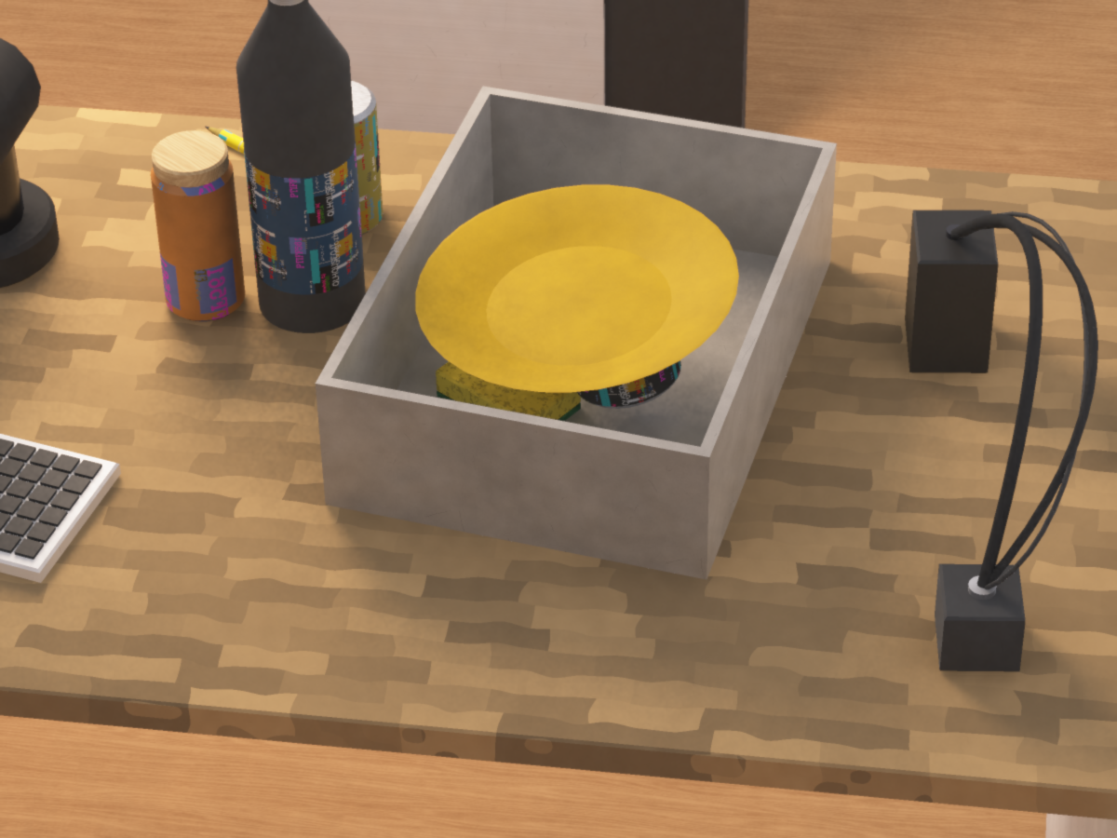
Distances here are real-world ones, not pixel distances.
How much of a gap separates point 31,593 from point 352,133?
1.456 feet

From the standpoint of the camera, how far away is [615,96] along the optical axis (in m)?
4.077

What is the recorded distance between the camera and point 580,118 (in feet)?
8.520

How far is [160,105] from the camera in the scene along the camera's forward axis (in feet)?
13.901

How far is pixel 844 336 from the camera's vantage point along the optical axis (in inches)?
100.40

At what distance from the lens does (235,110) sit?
4.226 metres

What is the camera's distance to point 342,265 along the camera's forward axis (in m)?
2.533

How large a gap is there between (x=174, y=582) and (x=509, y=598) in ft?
0.818

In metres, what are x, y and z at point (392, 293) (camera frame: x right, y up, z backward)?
(-0.128, 0.097, -2.443)

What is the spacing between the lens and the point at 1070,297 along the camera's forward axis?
2585mm

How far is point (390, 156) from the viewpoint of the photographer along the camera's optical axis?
274.8 cm

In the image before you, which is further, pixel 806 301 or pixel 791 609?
pixel 806 301

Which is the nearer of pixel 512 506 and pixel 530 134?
pixel 512 506

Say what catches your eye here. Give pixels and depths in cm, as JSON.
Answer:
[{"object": "jar", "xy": [197, 225], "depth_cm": 250.6}]

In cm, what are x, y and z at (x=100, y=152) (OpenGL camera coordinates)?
(-39.9, 23.3, -275.9)

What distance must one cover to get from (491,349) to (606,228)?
0.531 ft

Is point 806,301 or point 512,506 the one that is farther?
point 806,301

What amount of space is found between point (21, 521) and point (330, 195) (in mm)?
356
